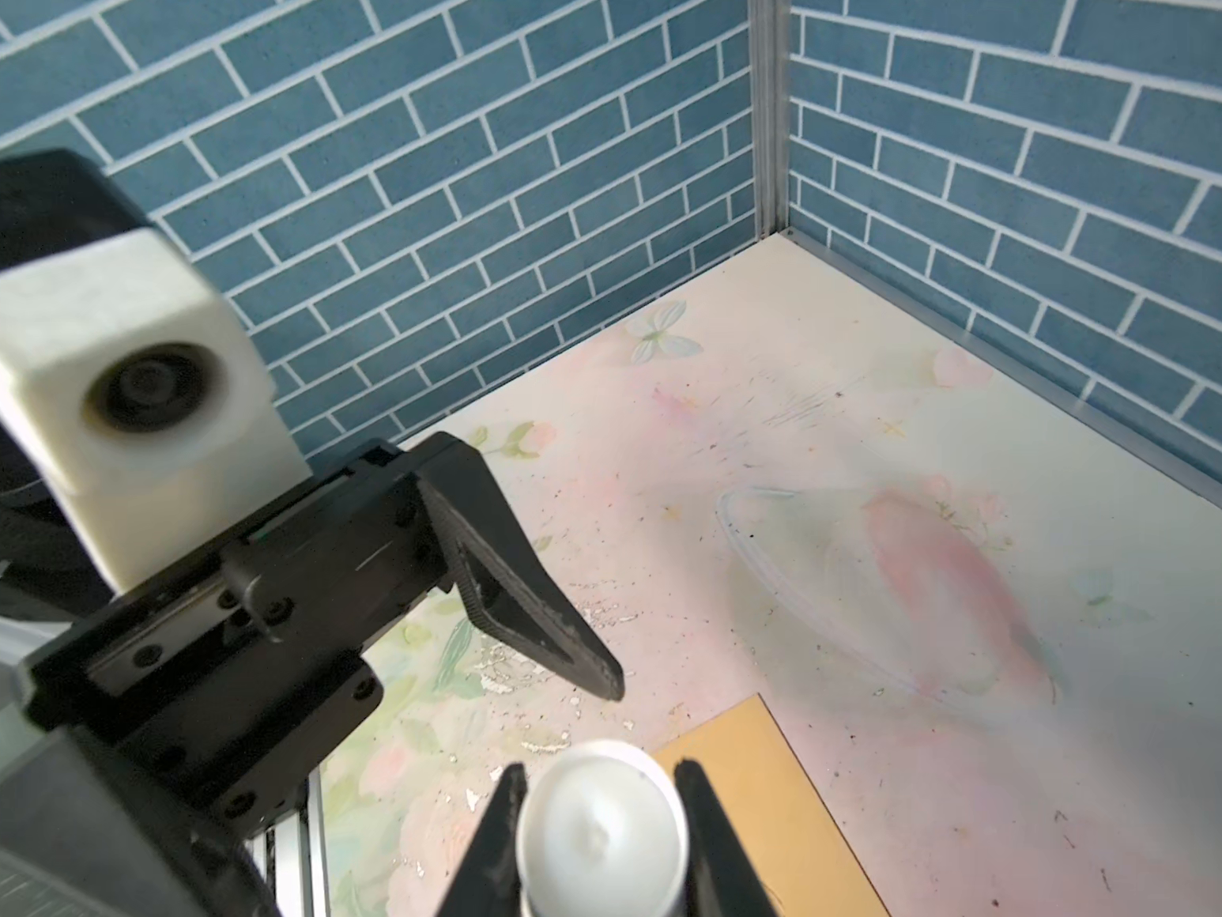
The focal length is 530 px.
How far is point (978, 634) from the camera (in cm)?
38.8
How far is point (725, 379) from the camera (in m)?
0.596
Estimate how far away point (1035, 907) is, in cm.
30.1
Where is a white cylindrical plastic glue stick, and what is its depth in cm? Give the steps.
Position in the image: (601, 836)
Edges: (516, 839), (688, 839)
Span in the image = 688 - 516 = 172 px
Real span ≈ 2.3 cm
Depth = focal length · real span / span in the image = 530 · 2.3 / 172 = 7.1 cm
